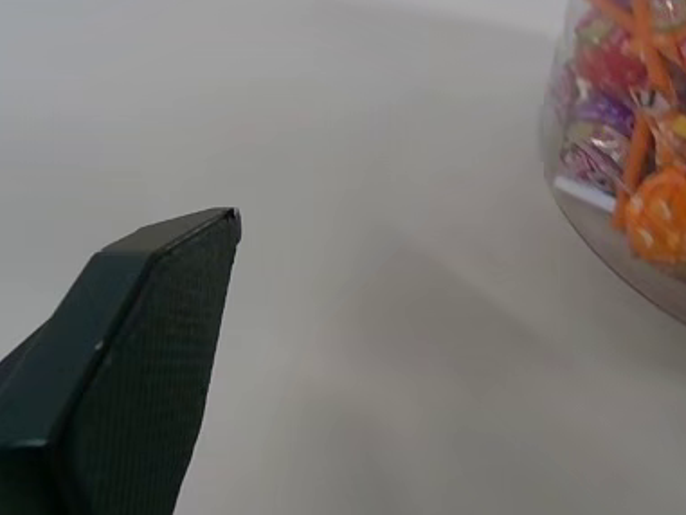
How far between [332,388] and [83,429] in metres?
0.086

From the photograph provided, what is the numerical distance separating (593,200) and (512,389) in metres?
0.046

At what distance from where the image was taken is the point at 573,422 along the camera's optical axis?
0.146 metres

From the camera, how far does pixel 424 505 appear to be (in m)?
0.130

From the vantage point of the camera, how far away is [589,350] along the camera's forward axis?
159mm

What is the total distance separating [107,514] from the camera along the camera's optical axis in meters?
0.068

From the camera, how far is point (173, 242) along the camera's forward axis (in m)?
0.081

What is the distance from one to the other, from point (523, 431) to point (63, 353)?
102mm

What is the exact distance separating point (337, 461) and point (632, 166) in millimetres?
85

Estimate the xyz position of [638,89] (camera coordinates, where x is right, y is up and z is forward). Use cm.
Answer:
(5.9, 3.4, 13.6)

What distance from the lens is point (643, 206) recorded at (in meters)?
0.145

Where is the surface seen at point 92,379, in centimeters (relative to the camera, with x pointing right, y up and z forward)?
(-2.1, -1.0, 6.4)

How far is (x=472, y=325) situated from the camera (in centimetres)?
16.3

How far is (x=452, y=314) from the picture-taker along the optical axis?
0.164m

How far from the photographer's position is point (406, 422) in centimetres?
14.3

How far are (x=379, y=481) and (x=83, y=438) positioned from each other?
7.8 cm

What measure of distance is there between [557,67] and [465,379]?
78 millimetres

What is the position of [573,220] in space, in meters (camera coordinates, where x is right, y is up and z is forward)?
(0.055, 0.009, 0.167)
